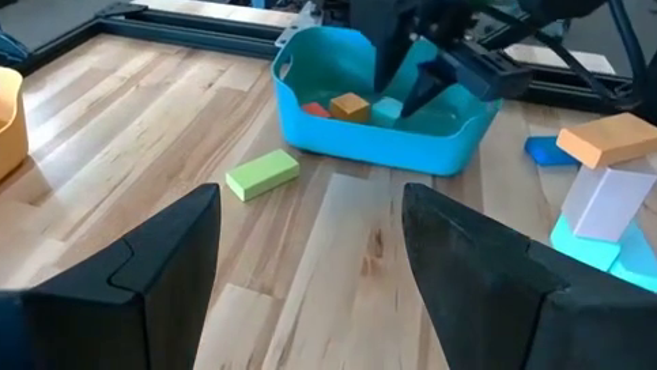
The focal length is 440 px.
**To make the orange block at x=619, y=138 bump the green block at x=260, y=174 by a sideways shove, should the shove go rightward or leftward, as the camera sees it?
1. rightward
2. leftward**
2

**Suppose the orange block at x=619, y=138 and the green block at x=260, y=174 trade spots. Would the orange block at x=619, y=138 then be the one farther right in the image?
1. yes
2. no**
2

